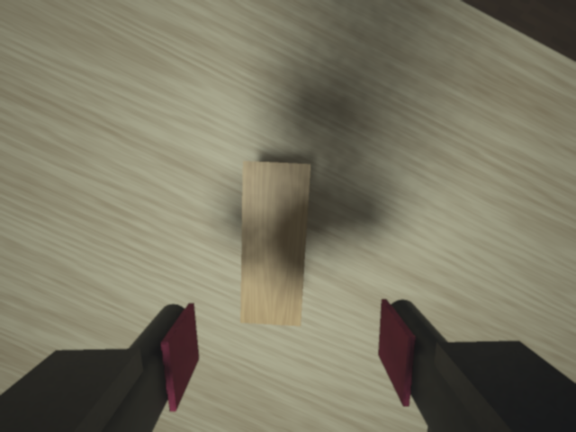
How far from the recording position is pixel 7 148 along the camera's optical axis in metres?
0.23

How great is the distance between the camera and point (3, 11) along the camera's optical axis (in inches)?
8.24

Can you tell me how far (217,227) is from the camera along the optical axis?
0.24 meters

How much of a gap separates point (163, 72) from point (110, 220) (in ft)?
0.45

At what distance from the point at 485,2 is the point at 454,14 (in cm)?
119.8

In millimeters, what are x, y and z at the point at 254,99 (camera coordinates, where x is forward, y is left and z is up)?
(216, 28, 97)

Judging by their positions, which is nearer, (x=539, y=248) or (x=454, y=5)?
(x=454, y=5)

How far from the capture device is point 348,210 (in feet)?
0.76

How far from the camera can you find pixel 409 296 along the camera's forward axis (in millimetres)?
244

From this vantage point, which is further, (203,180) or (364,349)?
(364,349)

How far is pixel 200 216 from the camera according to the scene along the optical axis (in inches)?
9.26

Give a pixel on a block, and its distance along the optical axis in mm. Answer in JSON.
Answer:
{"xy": [274, 241], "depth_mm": 172}

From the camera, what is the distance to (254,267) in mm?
176

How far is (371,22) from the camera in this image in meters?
0.20

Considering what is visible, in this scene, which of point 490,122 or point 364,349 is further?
point 364,349

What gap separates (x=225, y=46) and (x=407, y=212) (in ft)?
0.68

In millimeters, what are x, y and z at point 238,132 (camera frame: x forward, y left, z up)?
(221, 42, 71)

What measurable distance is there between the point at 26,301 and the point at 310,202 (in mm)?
292
